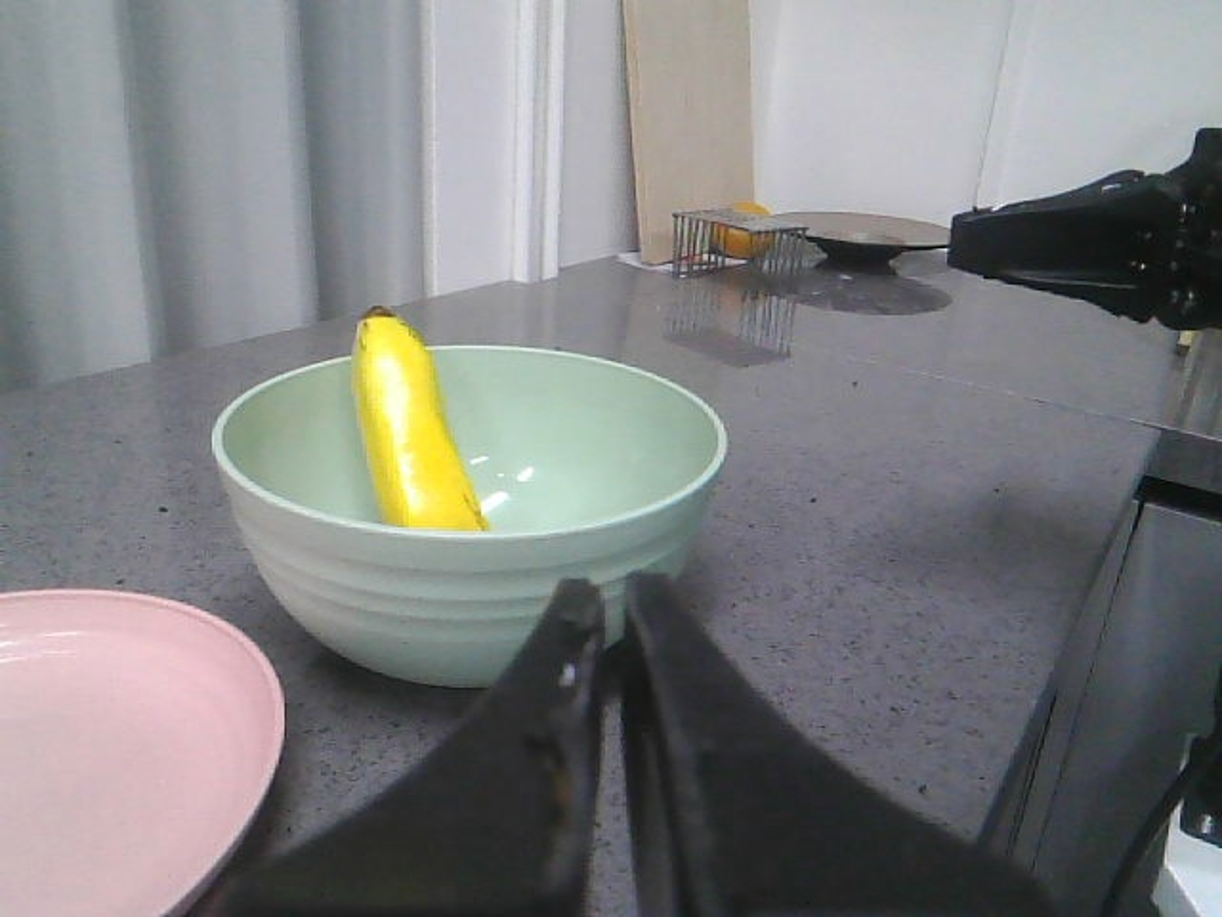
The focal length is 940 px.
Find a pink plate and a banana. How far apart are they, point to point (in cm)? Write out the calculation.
Pink plate: at (142, 707), depth ≈ 32.9 cm
Banana: at (422, 486), depth ≈ 40.1 cm
Gap across the image ≈ 10.9 cm
Depth gap = 40.1 - 32.9 = 7.2 cm
Straight-line distance = √(gap across the image² + depth gap²) = √(10.9² + 7.2²) = 13.1 cm
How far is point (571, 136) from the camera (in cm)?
99.8
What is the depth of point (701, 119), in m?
1.168
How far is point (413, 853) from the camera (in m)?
0.057
